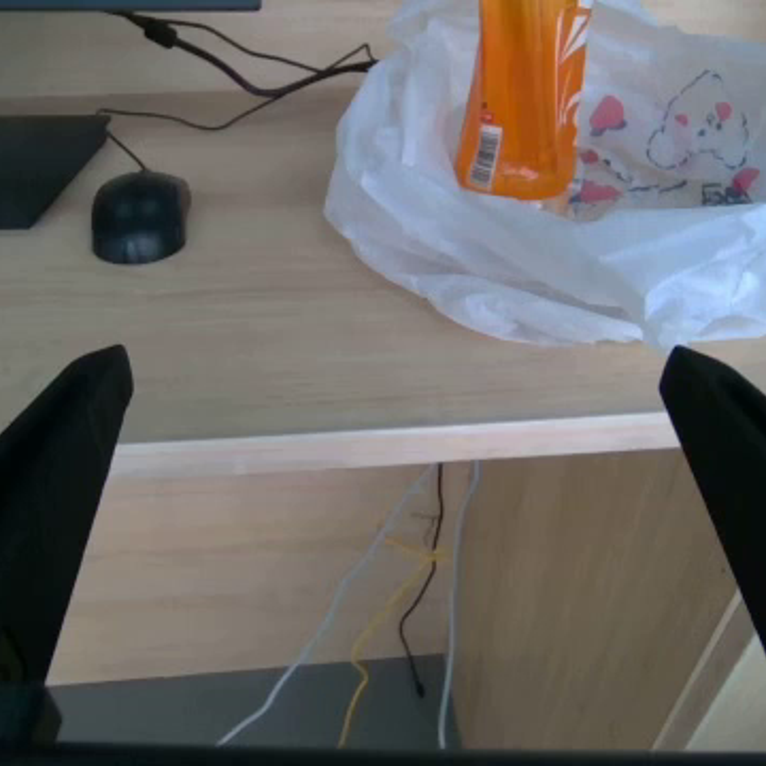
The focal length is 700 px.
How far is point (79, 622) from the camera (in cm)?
104.8
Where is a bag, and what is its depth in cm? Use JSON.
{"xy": [730, 232], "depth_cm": 21.5}
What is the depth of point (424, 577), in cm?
103.1
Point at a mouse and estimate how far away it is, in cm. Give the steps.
Location: (141, 209)
Opposite edges: (92, 218), (186, 218)
Span in the image = 186 - 92 = 94 px
True span: about 5.0 cm
Depth = focal length * true span / span in the image = 700 * 5.0 / 94 = 37.2 cm
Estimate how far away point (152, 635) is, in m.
1.09
